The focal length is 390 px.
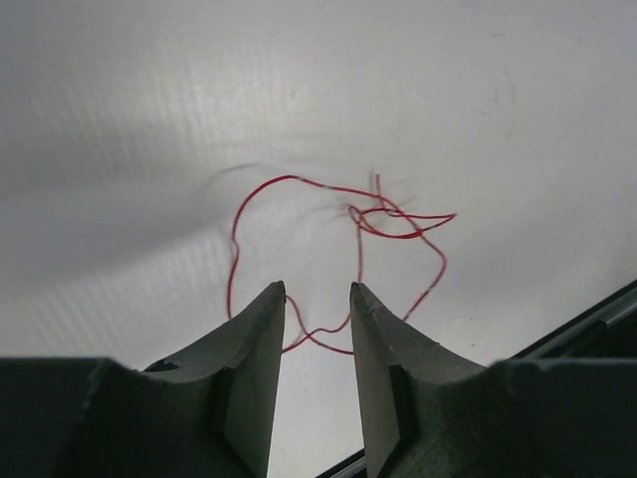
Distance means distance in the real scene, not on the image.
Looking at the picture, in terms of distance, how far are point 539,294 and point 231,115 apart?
31.0 centimetres

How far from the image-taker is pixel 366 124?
201 millimetres

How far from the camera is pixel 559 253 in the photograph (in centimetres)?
33.9

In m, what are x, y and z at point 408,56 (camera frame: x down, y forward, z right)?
(-0.097, 0.199, 0.045)

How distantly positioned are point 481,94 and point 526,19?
0.051 m

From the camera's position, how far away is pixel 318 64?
0.582 ft

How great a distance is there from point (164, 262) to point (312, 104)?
0.099m

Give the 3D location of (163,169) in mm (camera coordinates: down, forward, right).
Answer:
(-31, 160, -65)

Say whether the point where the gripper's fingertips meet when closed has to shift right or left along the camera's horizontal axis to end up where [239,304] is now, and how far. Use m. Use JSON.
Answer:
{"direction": "left", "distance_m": 0.040}

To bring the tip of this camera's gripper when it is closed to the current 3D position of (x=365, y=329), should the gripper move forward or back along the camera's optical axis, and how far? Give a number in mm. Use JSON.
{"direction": "back", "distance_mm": 49}

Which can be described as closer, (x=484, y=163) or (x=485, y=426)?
(x=485, y=426)

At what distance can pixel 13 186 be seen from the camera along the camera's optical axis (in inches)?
5.42

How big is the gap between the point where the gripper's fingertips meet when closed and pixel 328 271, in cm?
7.1

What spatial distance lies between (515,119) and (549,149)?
0.168ft

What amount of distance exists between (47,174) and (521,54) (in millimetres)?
259

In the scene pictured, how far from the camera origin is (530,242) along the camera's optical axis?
0.310 metres

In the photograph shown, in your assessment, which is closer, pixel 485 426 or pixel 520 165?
pixel 485 426

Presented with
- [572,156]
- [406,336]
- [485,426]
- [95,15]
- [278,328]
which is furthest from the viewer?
[572,156]

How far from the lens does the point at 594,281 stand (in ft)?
1.284

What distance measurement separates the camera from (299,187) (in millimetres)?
194

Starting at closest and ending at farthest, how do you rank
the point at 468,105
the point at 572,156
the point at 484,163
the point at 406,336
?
the point at 406,336, the point at 468,105, the point at 484,163, the point at 572,156

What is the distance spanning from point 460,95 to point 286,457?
251 millimetres

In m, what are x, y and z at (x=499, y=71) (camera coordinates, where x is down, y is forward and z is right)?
(-0.105, 0.233, 0.107)

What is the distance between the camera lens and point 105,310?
0.167 meters

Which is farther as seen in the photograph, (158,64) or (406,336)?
(158,64)

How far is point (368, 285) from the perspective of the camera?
239 mm

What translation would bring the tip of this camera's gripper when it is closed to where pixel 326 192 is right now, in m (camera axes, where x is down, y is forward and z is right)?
(-0.044, 0.053, 0.005)
